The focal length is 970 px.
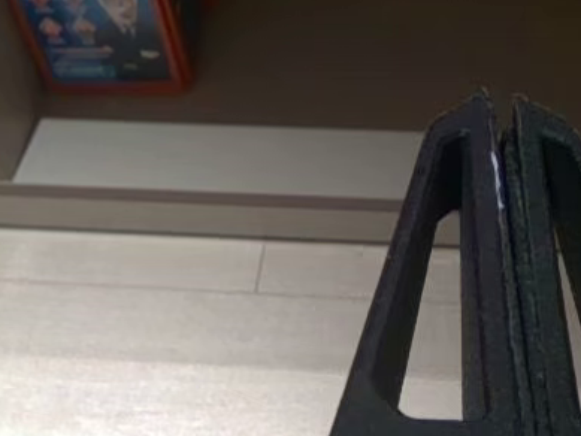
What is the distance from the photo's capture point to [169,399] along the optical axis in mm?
820

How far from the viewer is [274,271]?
0.873m

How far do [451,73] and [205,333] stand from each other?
0.316 m

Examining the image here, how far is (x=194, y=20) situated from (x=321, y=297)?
0.282 meters

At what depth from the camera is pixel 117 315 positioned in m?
0.870

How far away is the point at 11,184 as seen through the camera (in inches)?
34.40

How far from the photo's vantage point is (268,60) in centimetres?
90.9

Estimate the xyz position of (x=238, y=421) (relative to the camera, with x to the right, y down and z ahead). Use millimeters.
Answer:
(-38, 162, 800)

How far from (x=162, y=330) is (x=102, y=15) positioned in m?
0.271

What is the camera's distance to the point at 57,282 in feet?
2.947

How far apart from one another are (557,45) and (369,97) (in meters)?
0.182

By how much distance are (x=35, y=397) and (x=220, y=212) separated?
21.3cm

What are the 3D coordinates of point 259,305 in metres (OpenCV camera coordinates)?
(-0.023, 0.074, 0.856)

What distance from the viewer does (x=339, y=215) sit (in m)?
0.841

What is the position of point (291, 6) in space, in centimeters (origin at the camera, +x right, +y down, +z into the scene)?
(0.5, -20.5, 93.9)

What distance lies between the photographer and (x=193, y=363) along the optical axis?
834mm

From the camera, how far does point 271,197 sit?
2.742 ft
